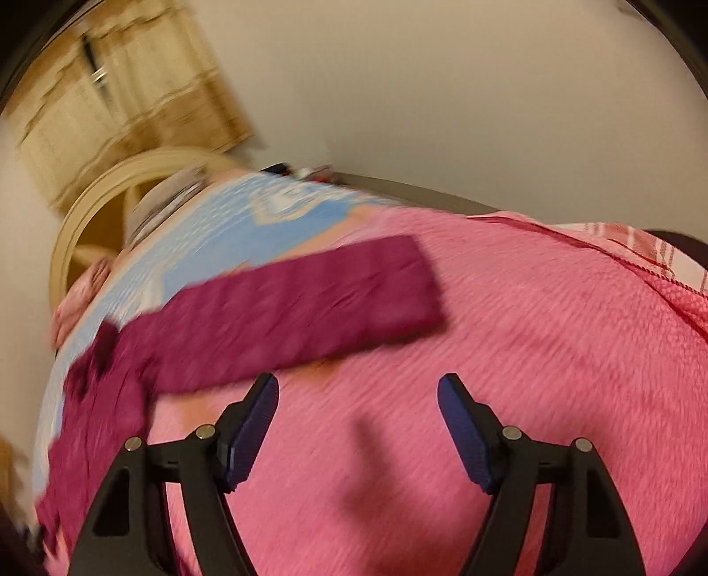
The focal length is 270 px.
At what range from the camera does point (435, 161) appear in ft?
3.94

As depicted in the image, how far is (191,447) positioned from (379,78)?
1.49 m

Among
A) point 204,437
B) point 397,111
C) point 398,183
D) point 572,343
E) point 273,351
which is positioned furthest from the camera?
point 398,183

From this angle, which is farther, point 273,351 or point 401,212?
point 401,212

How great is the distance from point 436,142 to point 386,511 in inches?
53.86

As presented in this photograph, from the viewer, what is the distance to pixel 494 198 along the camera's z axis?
1085mm

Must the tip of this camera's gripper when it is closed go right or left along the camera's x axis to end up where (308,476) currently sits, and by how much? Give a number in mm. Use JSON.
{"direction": "left", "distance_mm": 34}

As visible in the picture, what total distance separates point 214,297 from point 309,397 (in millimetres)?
213

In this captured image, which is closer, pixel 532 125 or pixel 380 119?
pixel 532 125

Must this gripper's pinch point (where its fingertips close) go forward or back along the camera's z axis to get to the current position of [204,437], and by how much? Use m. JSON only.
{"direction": "back", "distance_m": 0.062}

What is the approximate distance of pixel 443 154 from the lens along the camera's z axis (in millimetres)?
1121

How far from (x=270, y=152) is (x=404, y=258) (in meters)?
1.92

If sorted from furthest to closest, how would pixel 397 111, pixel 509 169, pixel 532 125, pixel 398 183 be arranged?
pixel 398 183 > pixel 397 111 > pixel 509 169 > pixel 532 125

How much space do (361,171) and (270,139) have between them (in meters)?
0.72

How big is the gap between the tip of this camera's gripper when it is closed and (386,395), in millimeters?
61

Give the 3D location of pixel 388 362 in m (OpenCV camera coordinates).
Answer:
(0.024, 0.043, 0.198)

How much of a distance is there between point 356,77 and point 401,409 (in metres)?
1.57

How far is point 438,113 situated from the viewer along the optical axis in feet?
3.10

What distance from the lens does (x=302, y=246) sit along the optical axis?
39.0cm

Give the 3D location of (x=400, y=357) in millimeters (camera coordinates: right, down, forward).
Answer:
(33, 39, 197)

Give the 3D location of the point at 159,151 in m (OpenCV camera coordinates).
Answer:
(-1.267, -0.986, 1.208)

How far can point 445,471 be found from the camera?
13.1 centimetres

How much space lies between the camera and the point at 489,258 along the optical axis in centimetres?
25.0

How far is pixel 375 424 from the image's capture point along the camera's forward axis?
16.9 centimetres

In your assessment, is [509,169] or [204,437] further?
[509,169]

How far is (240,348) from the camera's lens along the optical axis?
253mm

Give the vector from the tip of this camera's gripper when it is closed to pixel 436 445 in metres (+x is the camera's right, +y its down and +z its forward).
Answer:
(0.047, 0.048, 0.015)
